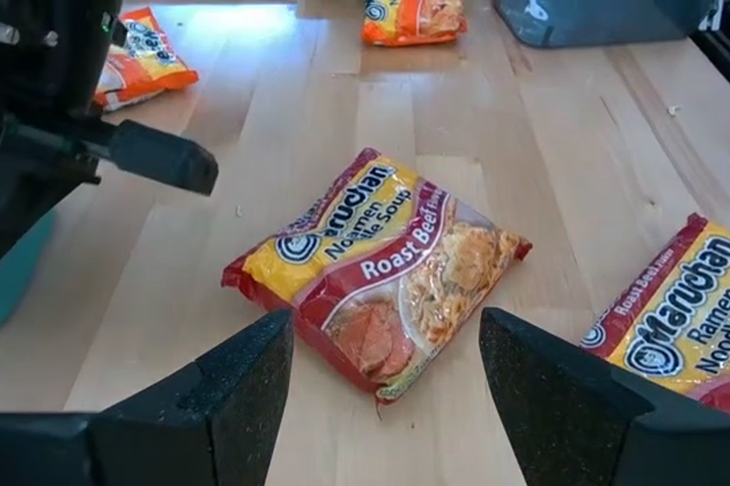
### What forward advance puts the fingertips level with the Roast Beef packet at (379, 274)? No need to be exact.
about 0.11 m

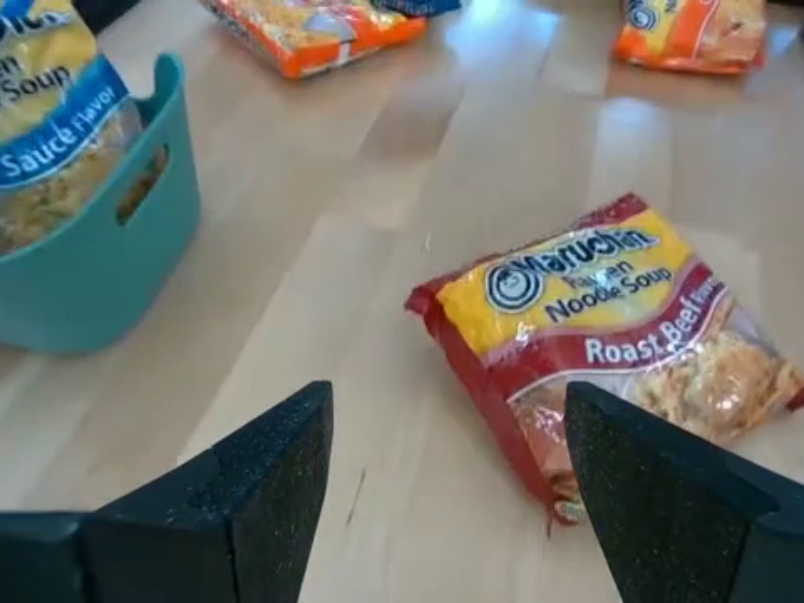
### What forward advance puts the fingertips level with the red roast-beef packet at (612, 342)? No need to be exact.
about 0.10 m

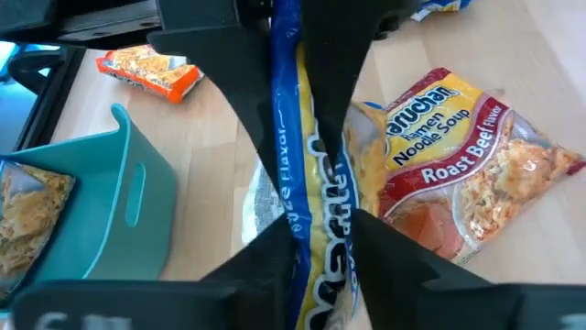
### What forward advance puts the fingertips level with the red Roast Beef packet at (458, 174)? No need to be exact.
about 0.07 m

